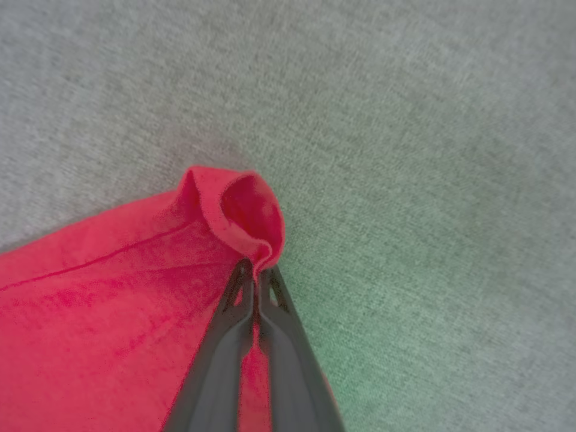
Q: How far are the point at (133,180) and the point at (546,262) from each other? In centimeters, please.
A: 16.7cm
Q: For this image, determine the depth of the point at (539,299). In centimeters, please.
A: 13.4cm
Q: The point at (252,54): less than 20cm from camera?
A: Yes
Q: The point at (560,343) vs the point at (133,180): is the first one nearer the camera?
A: No
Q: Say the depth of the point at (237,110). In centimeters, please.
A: 10.2cm
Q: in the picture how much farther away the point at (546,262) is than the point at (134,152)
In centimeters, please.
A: 3.4cm
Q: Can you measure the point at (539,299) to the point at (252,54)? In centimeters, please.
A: 15.2cm
